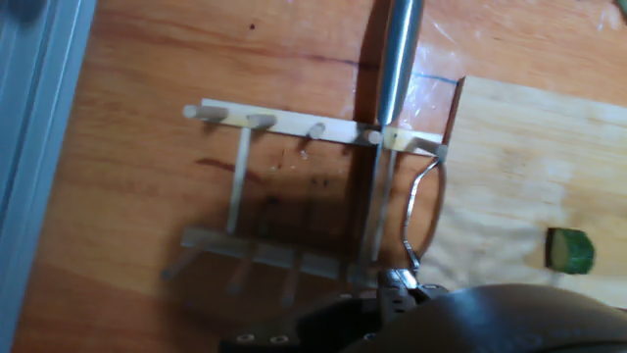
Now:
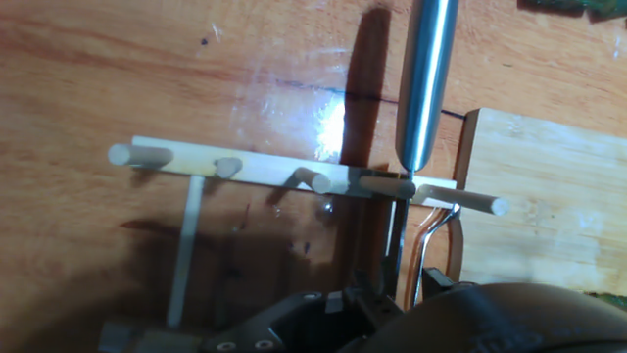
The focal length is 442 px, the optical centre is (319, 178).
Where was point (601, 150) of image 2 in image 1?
[573, 111]
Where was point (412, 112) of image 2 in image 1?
[387, 85]
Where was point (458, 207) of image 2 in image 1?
[445, 156]
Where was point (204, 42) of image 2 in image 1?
[252, 27]
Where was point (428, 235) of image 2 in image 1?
[419, 177]
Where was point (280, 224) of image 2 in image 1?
[306, 165]
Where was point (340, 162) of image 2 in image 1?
[352, 118]
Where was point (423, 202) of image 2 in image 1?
[414, 151]
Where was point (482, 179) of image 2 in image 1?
[465, 134]
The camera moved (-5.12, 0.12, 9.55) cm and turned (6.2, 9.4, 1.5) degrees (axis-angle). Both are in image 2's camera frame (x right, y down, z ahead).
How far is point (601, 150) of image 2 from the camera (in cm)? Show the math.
Same point in image 1: (573, 111)
Lens distortion: small
With the camera's turn undone = (573, 111) rotated by (-6.2, -9.4, -1.5) degrees = (481, 157)
Shift in x = 481 − 601 = -120 px
Pixels from centre = 481 − 319 = 162 px
Depth = (focal length × move right − pixels from centre × move ahead) / shift = (442 × (-5.12) − 162 × 9.55) / (-120) = (-2263.04 − 1547.1) / (-120) = -3810.14 / (-120) = 31.8 cm
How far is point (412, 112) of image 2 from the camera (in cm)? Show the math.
Same point in image 1: (387, 85)
Lens distortion: small
With the camera's turn undone = (387, 85) rotated by (-6.2, -9.4, -1.5) degrees = (312, 134)
Shift in x = 312 − 412 = -100 px
Pixels from centre = 312 − 319 = -7 px
Depth = (focal length × move right − pixels from centre × move ahead) / shift = (442 × (-5.12) − (-7) × 9.55) / (-100) = (-2263.04 − (-66.85)) / (-100) = -2196.19 / (-100) = 22.0 cm
